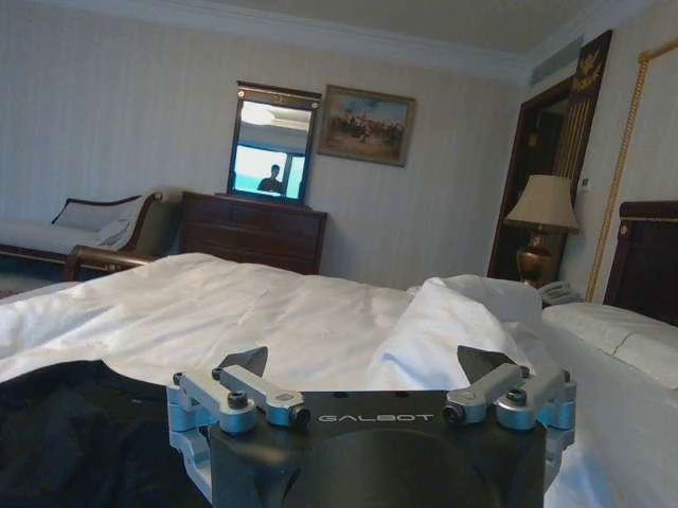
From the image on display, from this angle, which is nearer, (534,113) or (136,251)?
(136,251)

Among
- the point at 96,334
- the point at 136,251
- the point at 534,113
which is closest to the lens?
the point at 96,334

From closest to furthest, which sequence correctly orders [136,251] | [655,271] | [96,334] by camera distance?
[96,334]
[655,271]
[136,251]

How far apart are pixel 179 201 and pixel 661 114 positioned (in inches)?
124.16

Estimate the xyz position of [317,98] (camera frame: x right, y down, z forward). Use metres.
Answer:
(-0.194, -1.409, 3.677)

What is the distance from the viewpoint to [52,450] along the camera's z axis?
395mm

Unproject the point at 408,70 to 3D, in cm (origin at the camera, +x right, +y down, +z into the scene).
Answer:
(61.1, -166.9, 368.4)

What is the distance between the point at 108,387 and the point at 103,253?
1.497m

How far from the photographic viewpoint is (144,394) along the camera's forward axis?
24.57 inches

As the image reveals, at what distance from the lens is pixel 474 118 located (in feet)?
12.271

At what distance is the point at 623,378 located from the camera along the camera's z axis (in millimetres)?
1239

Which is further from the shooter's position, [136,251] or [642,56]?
[136,251]

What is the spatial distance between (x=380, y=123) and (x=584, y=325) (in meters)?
2.603

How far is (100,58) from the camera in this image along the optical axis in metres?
3.647

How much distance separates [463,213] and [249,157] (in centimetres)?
200.5

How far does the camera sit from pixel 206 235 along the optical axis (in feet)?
11.057

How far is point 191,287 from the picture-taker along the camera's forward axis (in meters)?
1.356

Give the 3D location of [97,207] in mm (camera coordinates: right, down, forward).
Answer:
(-2137, -451, 3686)

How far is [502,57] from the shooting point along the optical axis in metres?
3.673

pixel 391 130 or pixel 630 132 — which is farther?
pixel 391 130

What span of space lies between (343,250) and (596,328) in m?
2.479

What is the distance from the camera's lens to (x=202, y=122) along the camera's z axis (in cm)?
371.9

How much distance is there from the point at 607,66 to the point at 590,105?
23.1 centimetres
